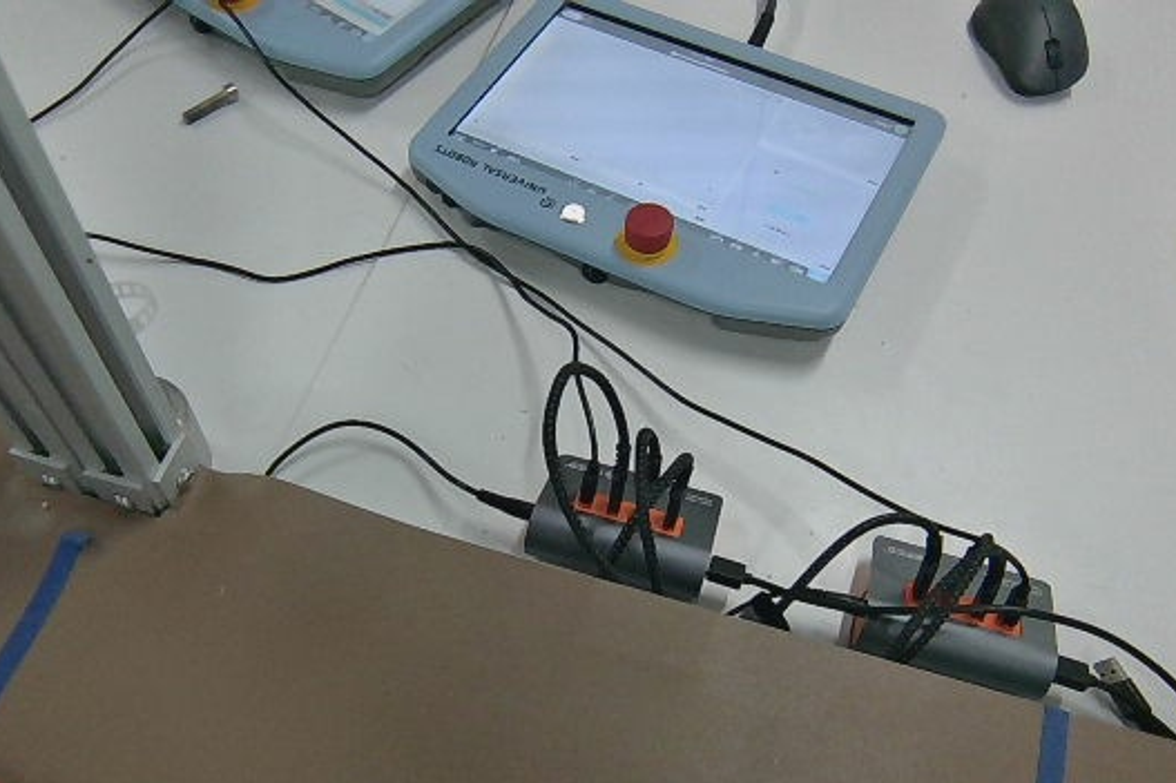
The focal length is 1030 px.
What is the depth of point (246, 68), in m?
0.73
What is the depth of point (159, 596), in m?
0.42
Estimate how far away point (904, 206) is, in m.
0.65
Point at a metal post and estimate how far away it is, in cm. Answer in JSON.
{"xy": [1, 291], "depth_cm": 32.6}
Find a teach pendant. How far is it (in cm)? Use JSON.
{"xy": [683, 159], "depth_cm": 66.1}
